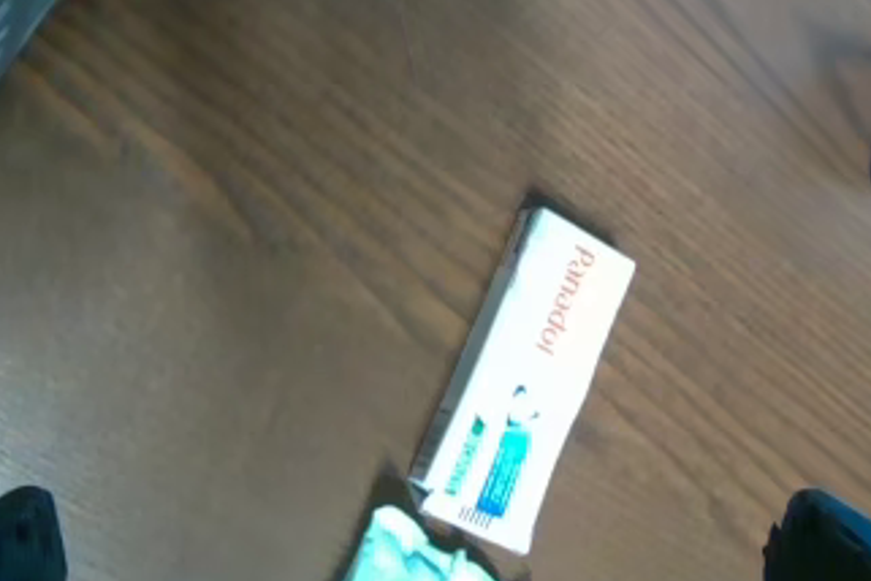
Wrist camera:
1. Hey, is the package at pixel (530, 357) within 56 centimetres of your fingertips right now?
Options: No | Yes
Yes
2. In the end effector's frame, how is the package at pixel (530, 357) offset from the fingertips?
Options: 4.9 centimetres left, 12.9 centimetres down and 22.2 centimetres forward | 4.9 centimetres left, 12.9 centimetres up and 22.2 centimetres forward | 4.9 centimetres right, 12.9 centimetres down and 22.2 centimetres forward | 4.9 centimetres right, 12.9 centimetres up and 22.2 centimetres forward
4.9 centimetres right, 12.9 centimetres down and 22.2 centimetres forward
